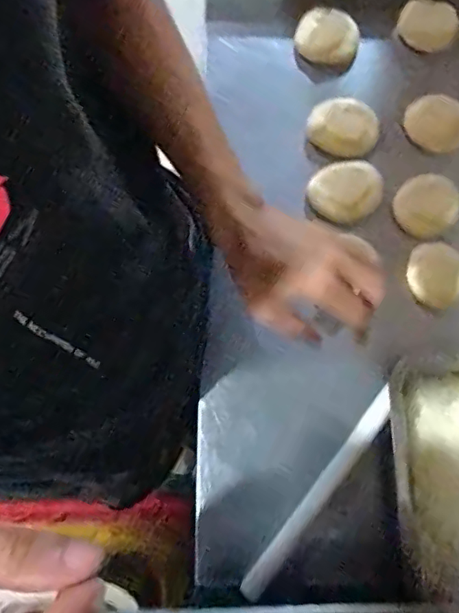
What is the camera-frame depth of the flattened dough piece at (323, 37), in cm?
66.0
